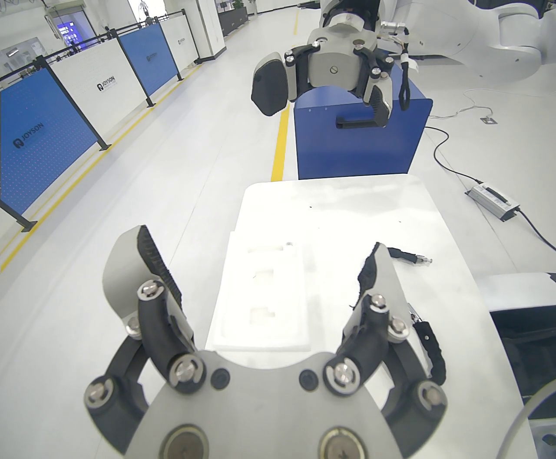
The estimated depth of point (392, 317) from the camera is 7.8 centimeters.
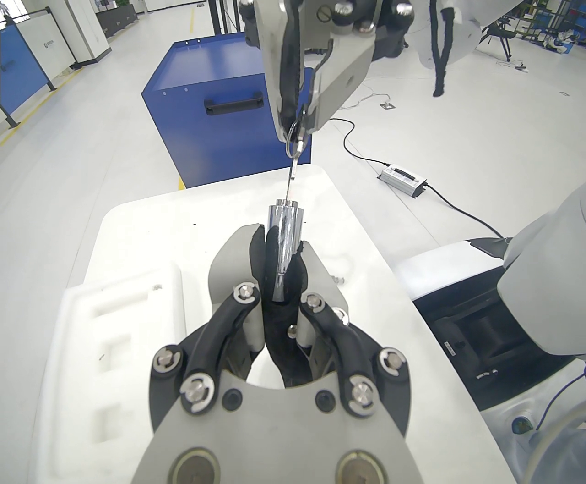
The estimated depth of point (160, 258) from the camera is 46.0 centimeters.
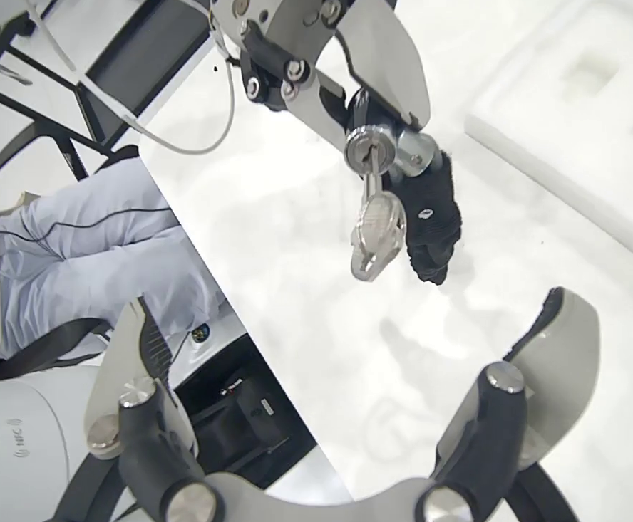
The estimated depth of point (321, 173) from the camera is 47.2 centimeters.
